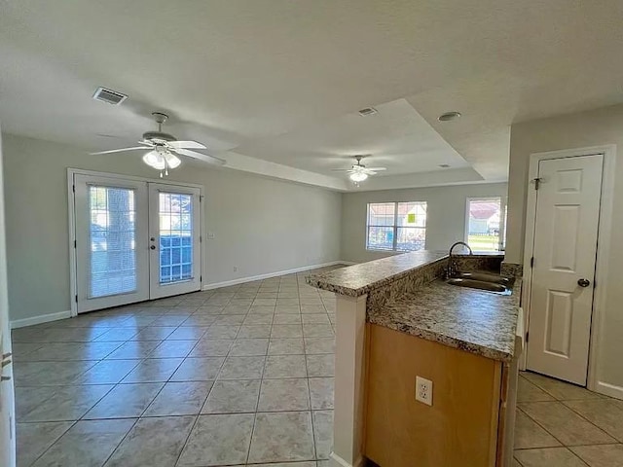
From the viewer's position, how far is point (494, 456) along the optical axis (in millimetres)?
1132

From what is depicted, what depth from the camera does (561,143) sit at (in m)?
2.39

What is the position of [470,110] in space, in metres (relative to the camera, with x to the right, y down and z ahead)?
(1.37, -1.06, 2.36)

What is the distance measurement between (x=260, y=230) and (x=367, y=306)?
5.16 m

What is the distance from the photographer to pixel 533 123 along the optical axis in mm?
2523

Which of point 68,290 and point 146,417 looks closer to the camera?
point 146,417

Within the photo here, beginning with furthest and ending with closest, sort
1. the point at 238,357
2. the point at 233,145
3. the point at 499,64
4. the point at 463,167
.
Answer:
the point at 463,167 → the point at 233,145 → the point at 238,357 → the point at 499,64

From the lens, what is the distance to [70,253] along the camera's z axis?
3.82 meters

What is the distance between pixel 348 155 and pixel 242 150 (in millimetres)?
1822

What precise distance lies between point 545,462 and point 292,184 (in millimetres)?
6227

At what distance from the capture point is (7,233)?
131 inches

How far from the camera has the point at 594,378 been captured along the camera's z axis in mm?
2273

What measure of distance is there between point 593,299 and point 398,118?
7.90ft

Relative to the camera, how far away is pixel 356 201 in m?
8.55

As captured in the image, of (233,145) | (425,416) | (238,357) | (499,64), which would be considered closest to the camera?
(425,416)

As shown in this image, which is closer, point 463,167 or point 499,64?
point 499,64

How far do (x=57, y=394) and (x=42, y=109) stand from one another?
251 centimetres

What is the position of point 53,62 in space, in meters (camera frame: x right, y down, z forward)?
(-1.67, -1.10, 1.78)

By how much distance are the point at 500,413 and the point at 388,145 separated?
367 centimetres

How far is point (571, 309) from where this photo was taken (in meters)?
2.36

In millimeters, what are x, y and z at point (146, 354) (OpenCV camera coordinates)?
(-1703, 1251, 2840)

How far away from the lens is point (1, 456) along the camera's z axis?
102 cm
